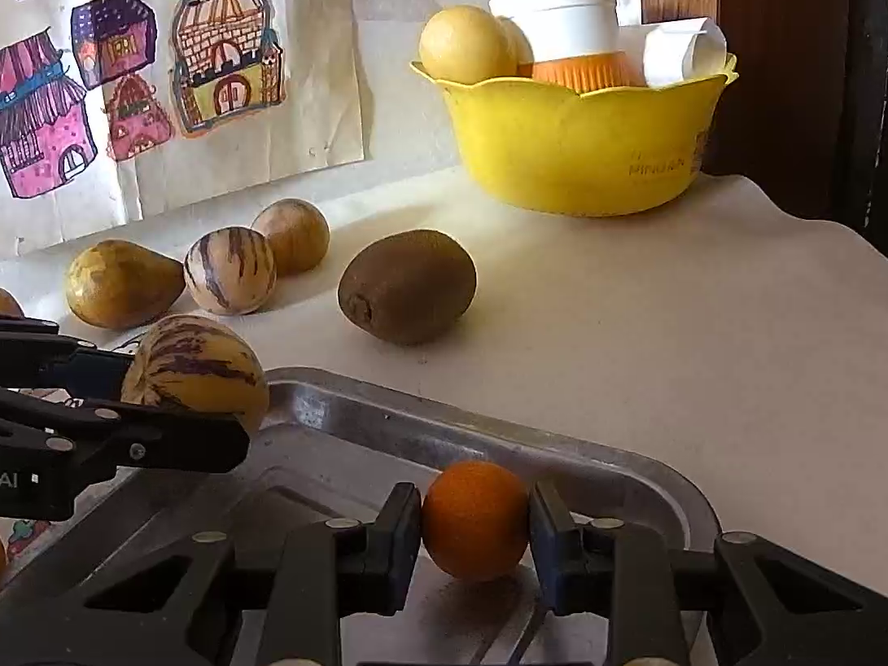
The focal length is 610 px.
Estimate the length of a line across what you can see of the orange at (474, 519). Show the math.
True span: about 2.8 cm
Edge pixels: (474, 462), (474, 581)
Span in the image = 581 - 462 = 119 px
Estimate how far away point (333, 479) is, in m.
0.212
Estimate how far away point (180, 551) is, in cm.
8.2
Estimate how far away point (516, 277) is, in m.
0.325
